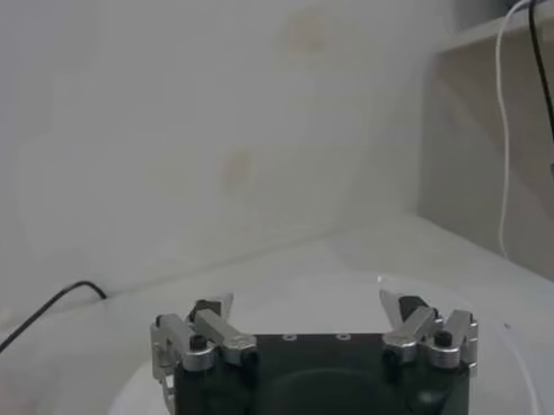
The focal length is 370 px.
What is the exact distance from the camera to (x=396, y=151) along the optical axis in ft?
2.034

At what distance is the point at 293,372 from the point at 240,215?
47.6 cm

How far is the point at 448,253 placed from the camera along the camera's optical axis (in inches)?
18.21

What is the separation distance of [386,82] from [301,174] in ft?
0.657

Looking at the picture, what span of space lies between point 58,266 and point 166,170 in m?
0.226

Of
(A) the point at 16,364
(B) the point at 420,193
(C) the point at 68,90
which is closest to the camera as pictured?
(A) the point at 16,364

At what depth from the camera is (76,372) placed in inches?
16.26

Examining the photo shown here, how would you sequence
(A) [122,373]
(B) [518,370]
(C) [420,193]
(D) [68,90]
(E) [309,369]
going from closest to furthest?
1. (E) [309,369]
2. (B) [518,370]
3. (A) [122,373]
4. (D) [68,90]
5. (C) [420,193]

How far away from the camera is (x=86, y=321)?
1.750 feet

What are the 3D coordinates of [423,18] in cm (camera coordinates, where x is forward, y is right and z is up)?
(58.2, 23.3, 29.9)

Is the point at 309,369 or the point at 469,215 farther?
the point at 469,215

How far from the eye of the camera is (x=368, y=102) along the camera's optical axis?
598 millimetres

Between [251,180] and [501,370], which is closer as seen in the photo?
[501,370]

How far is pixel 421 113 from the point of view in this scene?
612 mm

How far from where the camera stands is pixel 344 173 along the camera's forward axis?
0.616 meters

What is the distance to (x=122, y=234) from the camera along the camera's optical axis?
1.933 feet

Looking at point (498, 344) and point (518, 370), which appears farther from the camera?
point (498, 344)

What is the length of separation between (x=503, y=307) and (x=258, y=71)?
0.447 m

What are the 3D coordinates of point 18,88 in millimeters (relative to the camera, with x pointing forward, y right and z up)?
(533, -362, 167)

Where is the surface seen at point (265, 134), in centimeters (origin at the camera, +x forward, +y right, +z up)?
(58.7, -1.7, 11.4)

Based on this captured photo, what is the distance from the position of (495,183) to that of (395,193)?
191mm

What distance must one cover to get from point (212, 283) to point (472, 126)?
50.4cm

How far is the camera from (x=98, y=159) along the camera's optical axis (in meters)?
0.564
